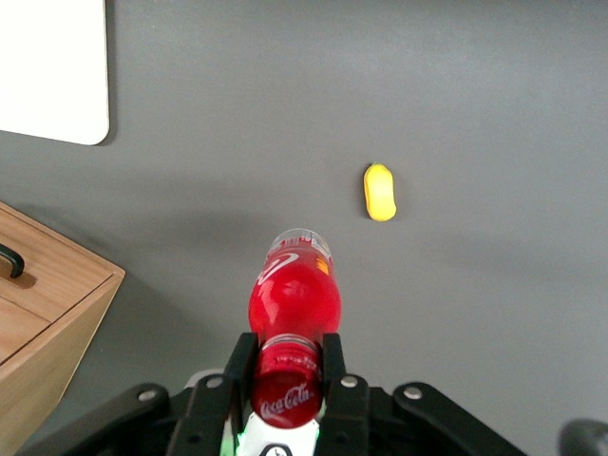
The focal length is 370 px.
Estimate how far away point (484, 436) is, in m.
0.084
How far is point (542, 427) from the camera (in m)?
0.708
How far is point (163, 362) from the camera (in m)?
0.688
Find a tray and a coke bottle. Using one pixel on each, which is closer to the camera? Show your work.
Tray: at (57, 70), depth ≈ 51.4 cm
Coke bottle: at (295, 297), depth ≈ 16.4 cm
Compare the depths: 16.4 < 51.4
Closer to the camera: coke bottle
